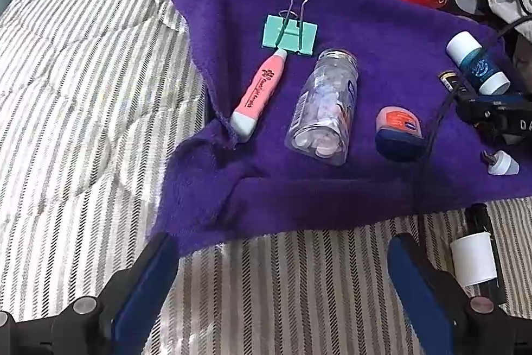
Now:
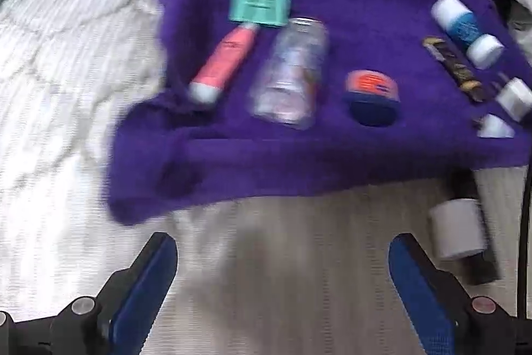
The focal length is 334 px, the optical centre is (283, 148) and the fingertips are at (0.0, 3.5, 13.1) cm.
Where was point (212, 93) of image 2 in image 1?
[251, 125]
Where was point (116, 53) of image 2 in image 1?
[139, 71]
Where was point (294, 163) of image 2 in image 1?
[332, 201]
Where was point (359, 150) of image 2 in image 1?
[389, 187]
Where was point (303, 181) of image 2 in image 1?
[339, 217]
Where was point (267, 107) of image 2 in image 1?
[304, 142]
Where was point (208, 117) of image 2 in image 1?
[246, 150]
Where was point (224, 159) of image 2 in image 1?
[274, 198]
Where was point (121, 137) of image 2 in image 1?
[173, 175]
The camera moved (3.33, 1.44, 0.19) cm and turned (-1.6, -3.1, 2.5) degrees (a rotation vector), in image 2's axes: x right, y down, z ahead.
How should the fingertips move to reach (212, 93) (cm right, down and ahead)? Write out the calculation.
In image 1: (251, 125)
Lens distortion: small
With the camera's turn undone = (251, 125) rotated by (1.6, 3.1, -2.5) degrees = (268, 117)
Parallax in x = 268 - 212 = 56 px
Pixels from centre = 268 - 283 = -15 px
Depth = (focal length · move right - pixels from centre · move ahead) / parallax = (334 · 3.33 - (-15) · 0.19) / 56 = (1112.22 - (-2.85)) / 56 = 1115.07 / 56 = 19.9 cm
Right of the camera = (x - centre x) · depth / focal length = (212 - 283) · 19.9 / 334 = -4.2 cm
Down from the camera = (y - centre y) · depth / focal length = (93 - 148) · 19.9 / 334 = -3.3 cm
Offset = (right, down, depth) - fingertips = (-4.2, -3.3, 19.9) - (0.0, 3.5, 13.1) = (-4.2, -6.8, 6.8) cm
Would the fingertips close on that exact spot? no
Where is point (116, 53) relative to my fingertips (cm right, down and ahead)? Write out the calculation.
In image 1: (139, 71)
Lens distortion: too large to triangulate
Estimated depth ≈ 22.9 cm
Right of the camera ≈ -12.9 cm
Down from the camera ≈ -7.4 cm
Offset = (right, down, depth) - fingertips = (-12.9, -7.4, 22.9) - (0.0, 3.5, 13.1) = (-12.9, -10.9, 9.8) cm
Would the fingertips close on that exact spot? no
